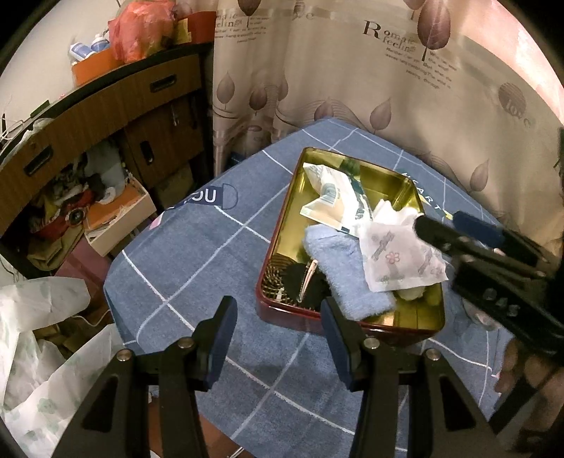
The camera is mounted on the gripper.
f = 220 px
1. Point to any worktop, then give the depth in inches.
(x=196, y=254), 8.9 inches
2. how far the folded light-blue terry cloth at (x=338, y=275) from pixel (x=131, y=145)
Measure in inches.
27.9 inches
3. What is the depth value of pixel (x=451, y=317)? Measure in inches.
7.7 inches
